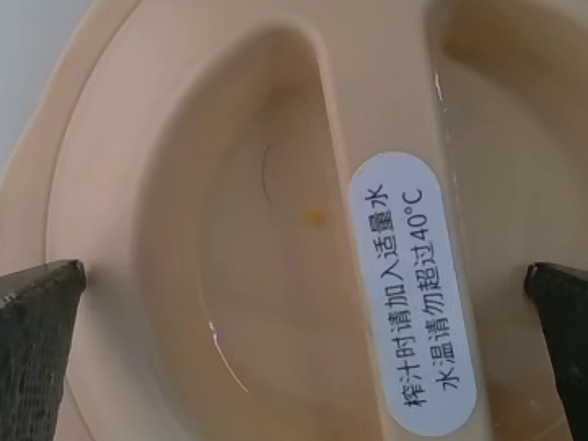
### camera to the spot at 142,78 distance pls
Report lengths in m.
0.100 meters

### camera to the spot at 552,4 distance pls
Report lengths in m.
0.094 meters

### camera to the spot at 539,106 distance pls
Report lengths in m.
0.109 meters

### camera to the spot at 235,433 distance pls
Report lengths in m.
0.103 meters

### camera to the spot at 201,366 distance pls
Report lengths in m.
0.107 meters

### camera to the spot at 228,336 distance pls
Report lengths in m.
0.114 meters

### Say the depth of the spot at 585,406. Report lengths in m.
0.086 meters

### what's the real distance the spot at 552,4 to the spot at 585,406
Report lengths in m.
0.056 meters

